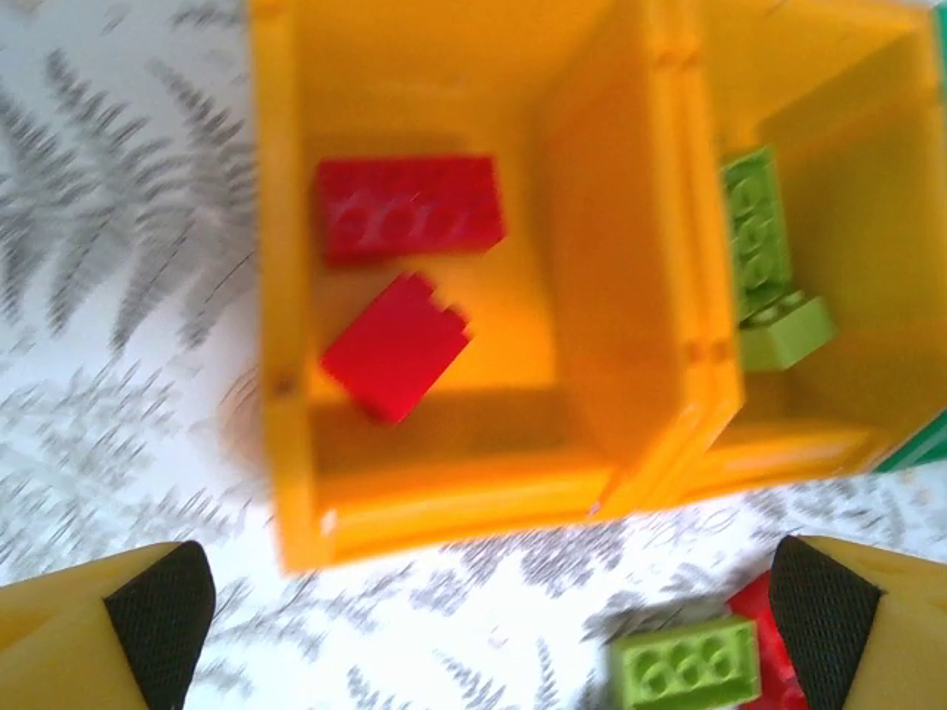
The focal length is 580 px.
What direction, left or right, puts the gripper in line with the red lego located at (400, 346)?
Left.

Tell me the sideways distance I'd have to cover to line up with the lime green lego located at (702, 666). I need it in centimeters.
Right by 9.0 cm.

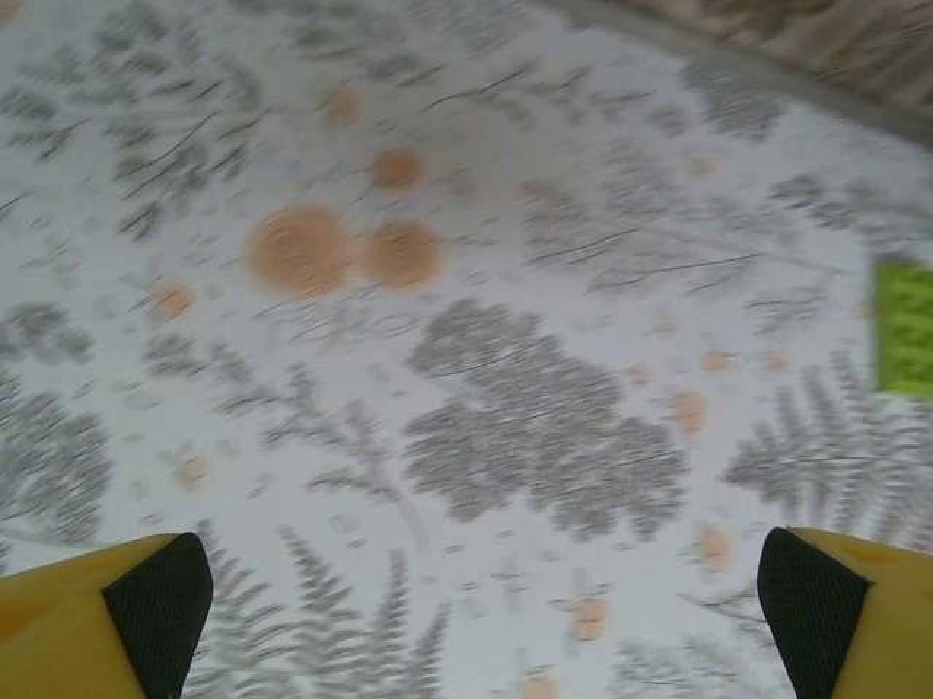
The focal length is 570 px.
What direction, left or right, puts the gripper in line with the lime green studded brick?
Right.

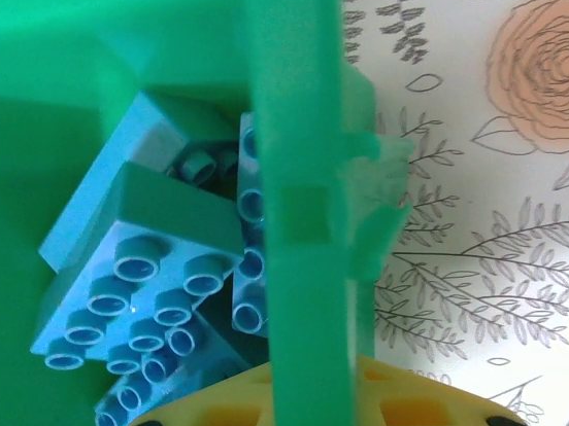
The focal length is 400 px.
What direction, left or right, puts the gripper in line with the blue brick located at (173, 136)?
Left.

